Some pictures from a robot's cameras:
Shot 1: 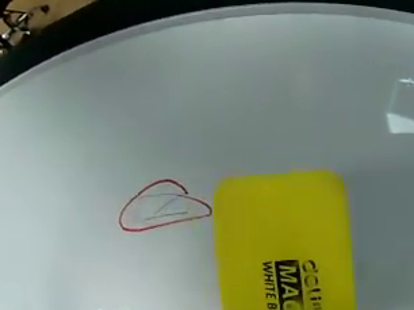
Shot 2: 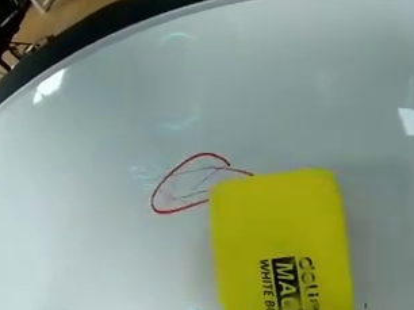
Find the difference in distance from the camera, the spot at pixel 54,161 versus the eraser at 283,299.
I'd say 11.0 cm.
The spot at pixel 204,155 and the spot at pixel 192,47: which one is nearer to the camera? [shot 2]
The spot at pixel 204,155 is nearer.
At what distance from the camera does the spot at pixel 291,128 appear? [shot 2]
About 14.1 cm from the camera.
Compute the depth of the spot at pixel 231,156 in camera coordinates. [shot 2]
About 14.5 cm.
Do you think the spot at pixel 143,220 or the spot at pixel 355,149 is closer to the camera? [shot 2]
The spot at pixel 355,149.
